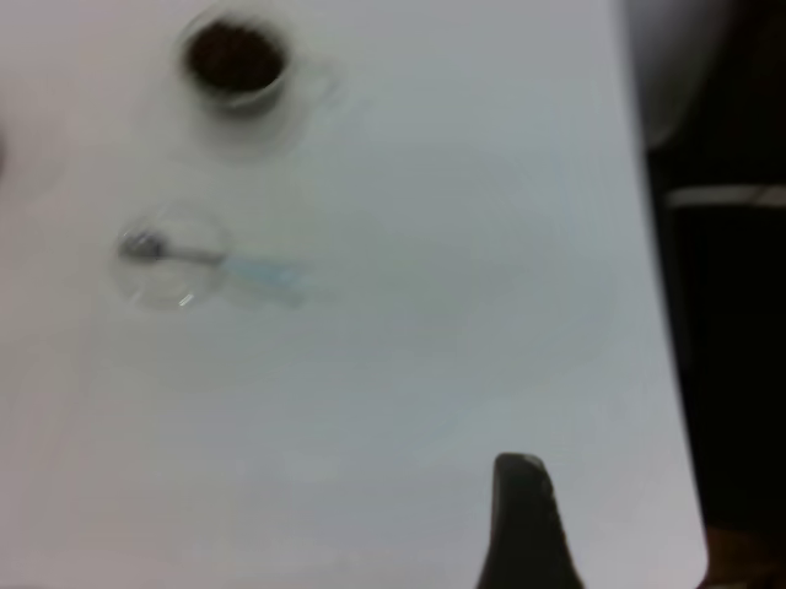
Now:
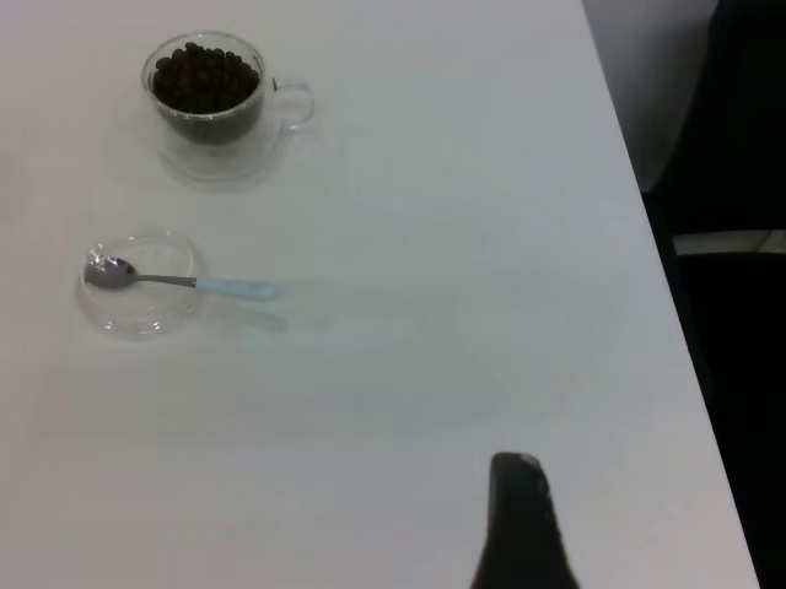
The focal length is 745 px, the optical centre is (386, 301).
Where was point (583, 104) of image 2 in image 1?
[600, 82]
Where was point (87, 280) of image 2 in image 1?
[122, 254]
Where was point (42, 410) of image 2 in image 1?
[84, 375]
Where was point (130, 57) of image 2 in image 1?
[155, 16]
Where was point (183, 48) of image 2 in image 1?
[212, 26]
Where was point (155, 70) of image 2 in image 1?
[187, 46]
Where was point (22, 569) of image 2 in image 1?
[72, 520]
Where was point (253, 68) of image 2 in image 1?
[278, 46]
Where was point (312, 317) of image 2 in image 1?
[330, 293]
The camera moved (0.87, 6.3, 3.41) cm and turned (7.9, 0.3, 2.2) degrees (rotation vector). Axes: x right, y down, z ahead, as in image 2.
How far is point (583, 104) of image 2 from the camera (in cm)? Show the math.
Match in image 1: (600, 82)
Lens distortion: small
Corrected for the turn = (600, 82) rotated by (-7.9, -0.3, -2.2) degrees = (583, 182)
Shift in y = 182 − 104 = 78 px
Pixels from centre = 182 − 301 = -119 px
Depth = (focal length × move down − pixels from centre × move ahead) / shift = (745 × 6.3 − (-119) × 3.41) / 78 = (4693.5 − (-405.79)) / 78 = 5099.29 / 78 = 65.4 cm
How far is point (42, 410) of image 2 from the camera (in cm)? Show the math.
Match in image 1: (84, 375)
Lens distortion: small
Corrected for the turn = (84, 375) rotated by (-7.9, -0.3, -2.2) degrees = (77, 493)
Shift in y = 493 − 410 = 83 px
Pixels from centre = 493 − 301 = 192 px
Depth = (focal length × move down − pixels from centre × move ahead) / shift = (745 × 6.3 − 192 × 3.41) / 83 = (4693.5 − 654.72) / 83 = 4038.78 / 83 = 48.7 cm
